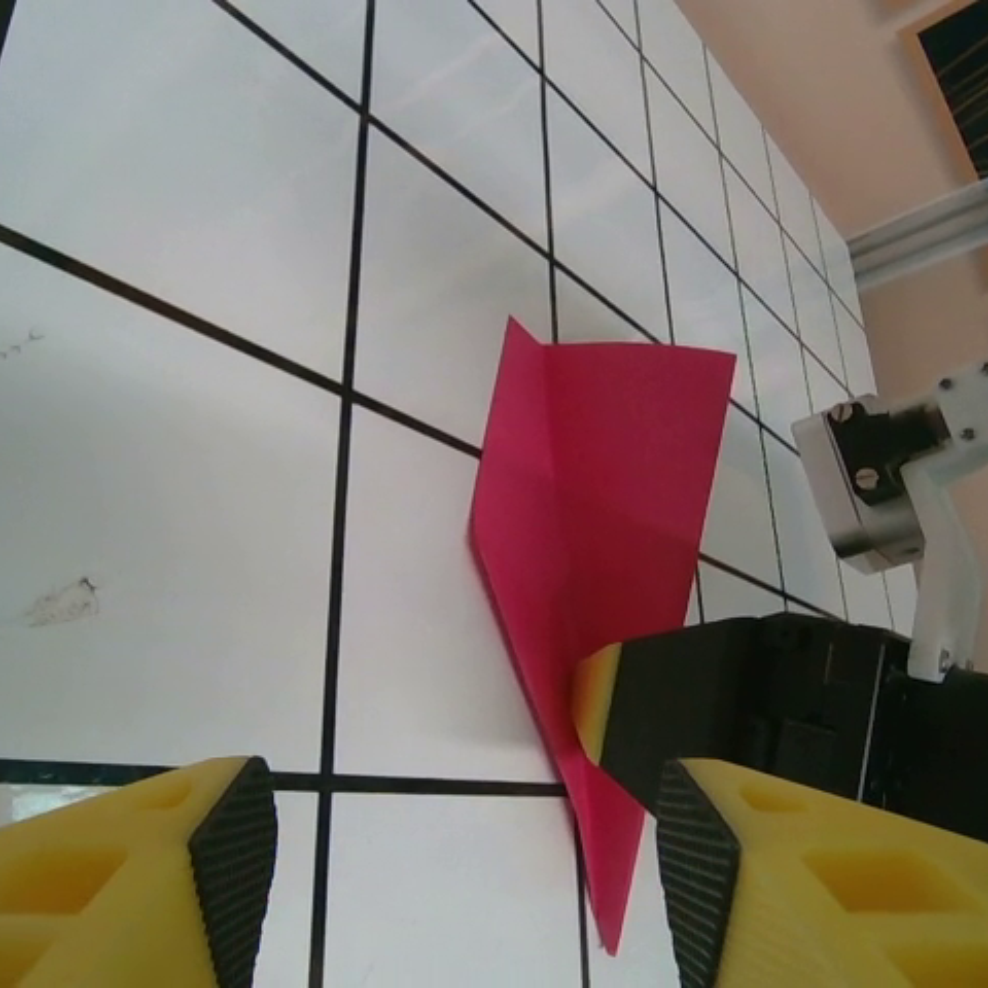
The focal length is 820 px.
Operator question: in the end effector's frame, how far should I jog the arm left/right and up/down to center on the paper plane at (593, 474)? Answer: 4.5 centimetres to the right, 4.6 centimetres down
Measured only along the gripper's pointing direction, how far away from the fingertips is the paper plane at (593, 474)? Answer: 18.8 centimetres
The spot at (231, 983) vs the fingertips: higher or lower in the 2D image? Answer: lower
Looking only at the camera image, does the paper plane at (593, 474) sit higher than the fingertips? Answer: yes
